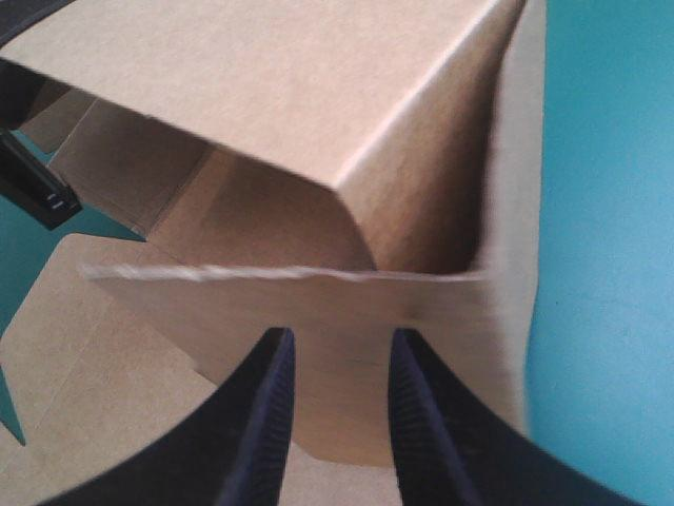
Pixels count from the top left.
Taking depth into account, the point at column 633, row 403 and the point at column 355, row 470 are 0.144 metres apart.
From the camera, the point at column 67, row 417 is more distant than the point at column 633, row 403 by 0.138 metres.
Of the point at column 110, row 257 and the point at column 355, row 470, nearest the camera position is the point at column 355, row 470.
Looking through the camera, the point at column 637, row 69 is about 0.302 metres away.
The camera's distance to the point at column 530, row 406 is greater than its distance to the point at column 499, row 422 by 0.179 metres.
